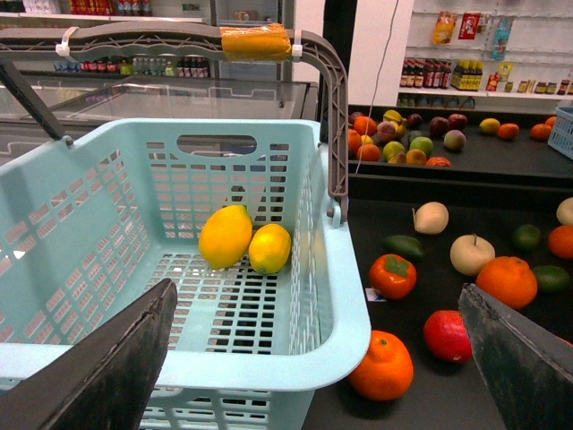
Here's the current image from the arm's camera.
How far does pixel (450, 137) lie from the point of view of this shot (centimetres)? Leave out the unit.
139.5
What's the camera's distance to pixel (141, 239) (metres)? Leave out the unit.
0.494
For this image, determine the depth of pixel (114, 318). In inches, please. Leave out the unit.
3.2
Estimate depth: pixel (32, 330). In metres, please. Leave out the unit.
0.309
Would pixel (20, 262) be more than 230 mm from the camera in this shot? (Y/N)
Y
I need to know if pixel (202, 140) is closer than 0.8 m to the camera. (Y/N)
Y
